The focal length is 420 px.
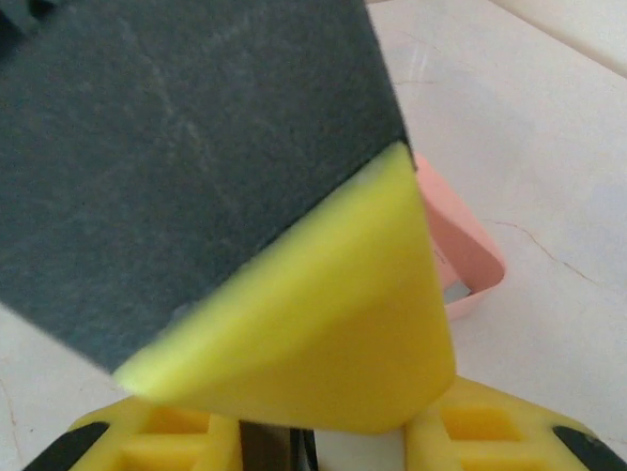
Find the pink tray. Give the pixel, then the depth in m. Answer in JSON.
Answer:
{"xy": [469, 239], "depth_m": 0.278}

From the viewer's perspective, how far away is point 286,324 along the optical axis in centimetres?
3.8

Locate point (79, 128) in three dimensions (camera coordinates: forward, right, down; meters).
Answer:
(0.035, -0.020, -0.009)

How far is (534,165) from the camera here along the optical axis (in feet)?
1.239

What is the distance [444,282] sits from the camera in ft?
0.957

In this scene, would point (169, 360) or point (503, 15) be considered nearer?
point (169, 360)

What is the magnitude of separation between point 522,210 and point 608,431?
0.170 meters

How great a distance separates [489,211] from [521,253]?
0.044m

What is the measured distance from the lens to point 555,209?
344 millimetres

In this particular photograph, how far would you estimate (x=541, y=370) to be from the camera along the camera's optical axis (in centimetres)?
25.5

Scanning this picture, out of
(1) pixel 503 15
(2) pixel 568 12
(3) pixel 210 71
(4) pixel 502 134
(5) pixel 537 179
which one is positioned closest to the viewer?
(3) pixel 210 71

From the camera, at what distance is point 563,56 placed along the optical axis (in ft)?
1.679

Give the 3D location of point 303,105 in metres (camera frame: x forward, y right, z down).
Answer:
(0.036, -0.001, -0.011)

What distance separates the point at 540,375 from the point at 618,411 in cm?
4.5

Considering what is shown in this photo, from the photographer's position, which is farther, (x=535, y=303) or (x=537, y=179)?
(x=537, y=179)

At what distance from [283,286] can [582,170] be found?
0.425 m

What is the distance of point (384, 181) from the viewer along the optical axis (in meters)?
0.036

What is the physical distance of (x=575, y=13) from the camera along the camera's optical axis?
52.1cm

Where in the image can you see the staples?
(457,290)
